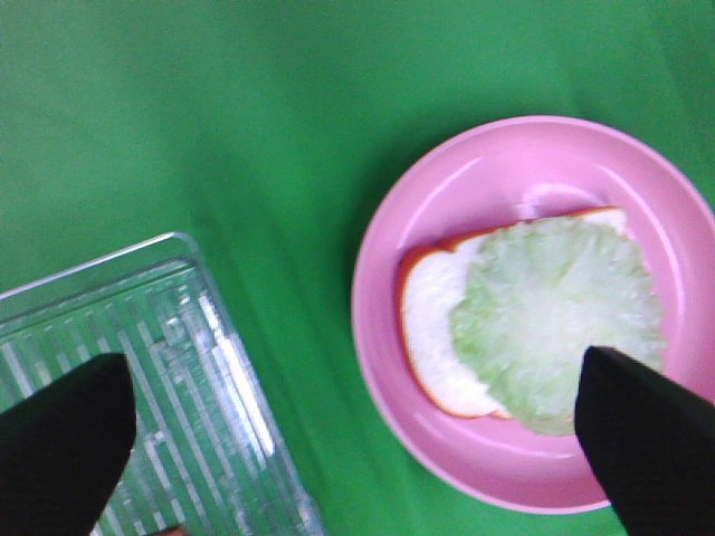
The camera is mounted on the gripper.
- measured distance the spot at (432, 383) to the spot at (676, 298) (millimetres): 151
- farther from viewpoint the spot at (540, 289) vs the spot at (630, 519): spot at (540, 289)
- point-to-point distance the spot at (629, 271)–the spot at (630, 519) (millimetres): 219
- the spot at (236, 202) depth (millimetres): 298
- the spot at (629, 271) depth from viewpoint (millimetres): 296
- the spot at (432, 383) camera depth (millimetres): 289
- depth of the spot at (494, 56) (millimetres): 312
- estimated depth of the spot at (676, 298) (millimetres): 318
